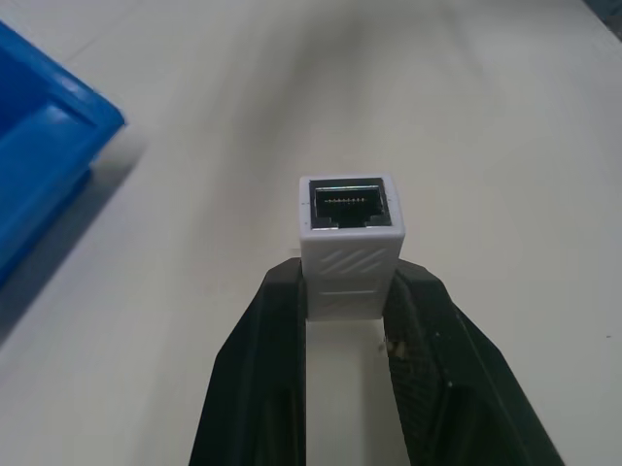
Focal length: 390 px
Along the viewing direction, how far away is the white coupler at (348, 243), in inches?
3
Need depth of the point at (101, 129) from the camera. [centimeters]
16
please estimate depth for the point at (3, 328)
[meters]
0.14
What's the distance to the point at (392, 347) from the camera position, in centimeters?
9
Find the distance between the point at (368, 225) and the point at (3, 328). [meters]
0.15
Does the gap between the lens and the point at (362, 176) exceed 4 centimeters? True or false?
True
